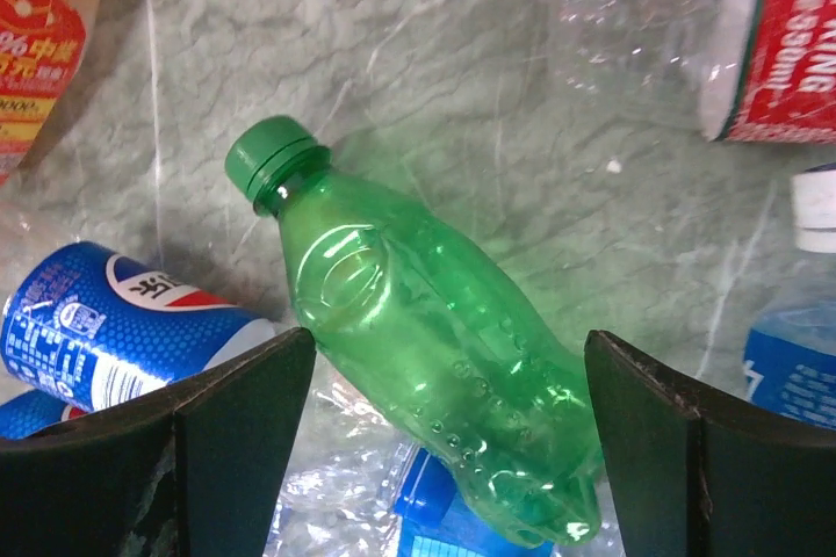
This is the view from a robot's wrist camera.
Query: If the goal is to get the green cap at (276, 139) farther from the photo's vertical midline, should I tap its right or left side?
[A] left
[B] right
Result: [B]
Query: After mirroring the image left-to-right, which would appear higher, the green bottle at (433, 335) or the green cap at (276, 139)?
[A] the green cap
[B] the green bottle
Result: [A]
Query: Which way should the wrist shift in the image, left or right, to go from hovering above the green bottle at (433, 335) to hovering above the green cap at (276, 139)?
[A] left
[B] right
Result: [A]
